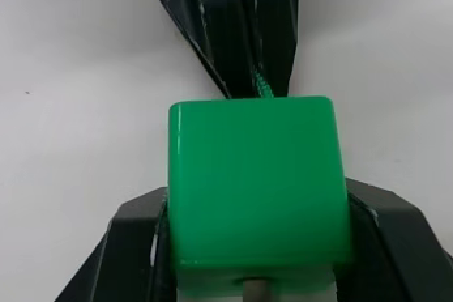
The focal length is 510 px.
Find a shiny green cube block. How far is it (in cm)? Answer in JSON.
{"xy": [256, 184], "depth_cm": 8.0}
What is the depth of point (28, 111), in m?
0.117
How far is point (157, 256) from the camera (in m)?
0.071
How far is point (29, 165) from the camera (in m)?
0.111
